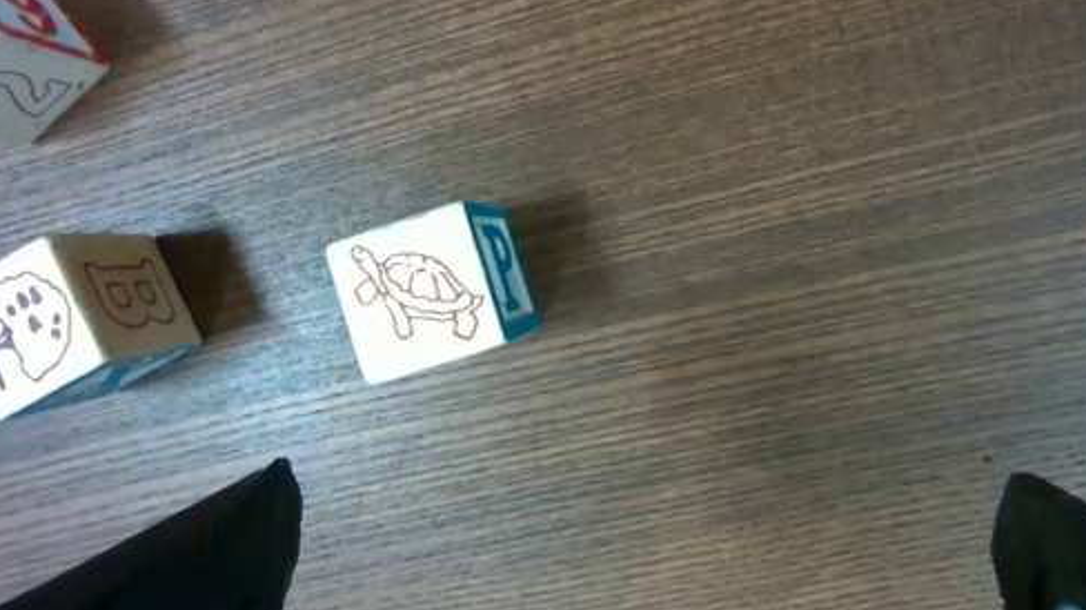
Looking at the turtle cube at (428, 274), how wide is it in m? 0.037 m
How far is the turtle cube at (428, 274) from where the picture was taken in m? 0.142 m
Give me the range from the camera to the red-numbered cube at (23, 63). (in m) 0.162 m
